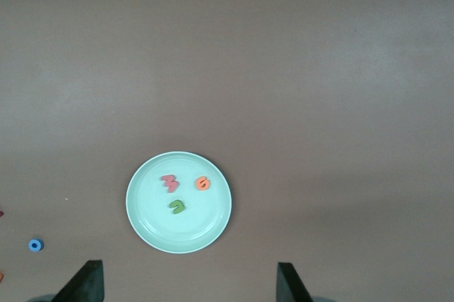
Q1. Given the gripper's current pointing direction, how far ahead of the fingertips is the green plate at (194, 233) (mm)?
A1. around 406 mm

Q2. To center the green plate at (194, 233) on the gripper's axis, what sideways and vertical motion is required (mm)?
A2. 20 mm left / 131 mm down

